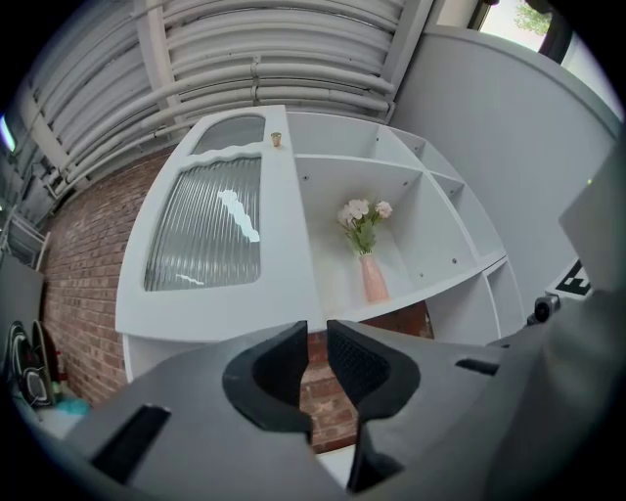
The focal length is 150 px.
In this image, which is closer: the point at column 319, row 250 or the point at column 357, row 230? point at column 357, row 230
Would the point at column 196, row 273 be farther from the viewpoint than the point at column 254, row 206? No
Is the point at column 383, row 262 at a shallower depth than the point at column 236, row 198? No
